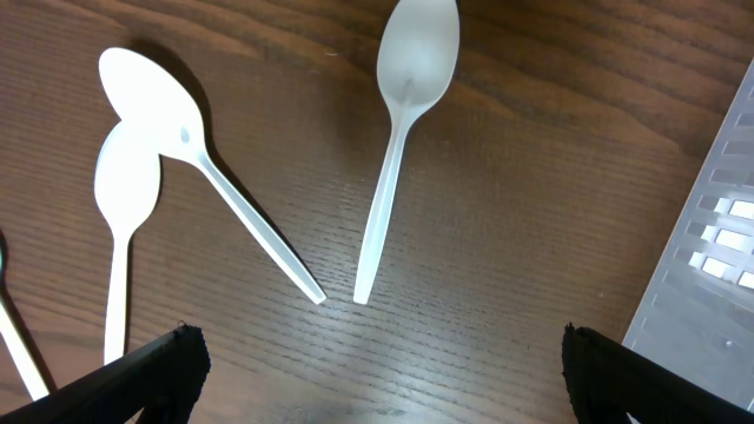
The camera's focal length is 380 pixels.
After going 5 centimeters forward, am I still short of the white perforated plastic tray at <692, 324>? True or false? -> true
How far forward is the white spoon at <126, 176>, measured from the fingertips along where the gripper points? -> 5.0 inches
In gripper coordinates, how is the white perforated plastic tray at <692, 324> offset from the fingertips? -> 5.7 inches right, then 2.0 inches down, then 2.5 inches forward
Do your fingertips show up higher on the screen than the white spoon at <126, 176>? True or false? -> false
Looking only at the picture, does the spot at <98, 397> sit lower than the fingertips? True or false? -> true
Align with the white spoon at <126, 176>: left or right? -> left
